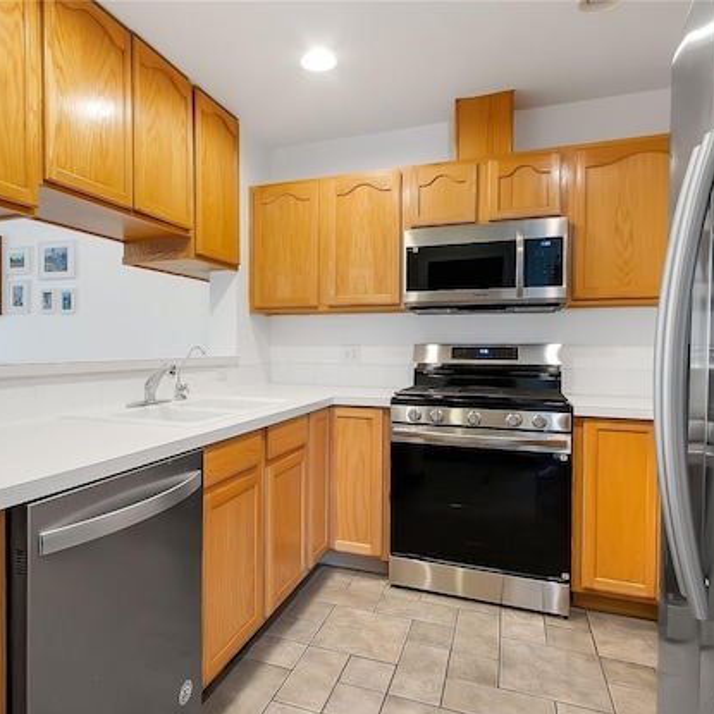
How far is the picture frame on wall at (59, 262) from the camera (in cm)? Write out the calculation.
Edges: (57, 241), (57, 278)
Physical size ~ 24.6 cm
Apparent size = 278 - 241 = 37 px
Focal length ~ 520 px
Distance = focal length * physical size / apparent size = 520 * 24.6 / 37 = 345.7 cm
